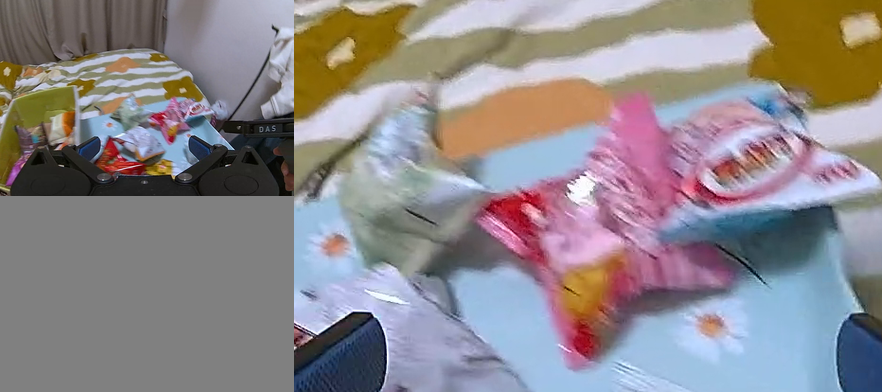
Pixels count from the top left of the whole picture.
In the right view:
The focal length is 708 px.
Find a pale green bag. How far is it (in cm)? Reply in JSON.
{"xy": [406, 186], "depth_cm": 39.4}
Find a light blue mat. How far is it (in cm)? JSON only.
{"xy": [795, 289], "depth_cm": 38.3}
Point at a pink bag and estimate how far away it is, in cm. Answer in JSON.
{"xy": [596, 259], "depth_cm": 36.2}
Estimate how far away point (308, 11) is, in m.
1.067
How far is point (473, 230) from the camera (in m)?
0.458
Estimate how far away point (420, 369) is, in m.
0.324
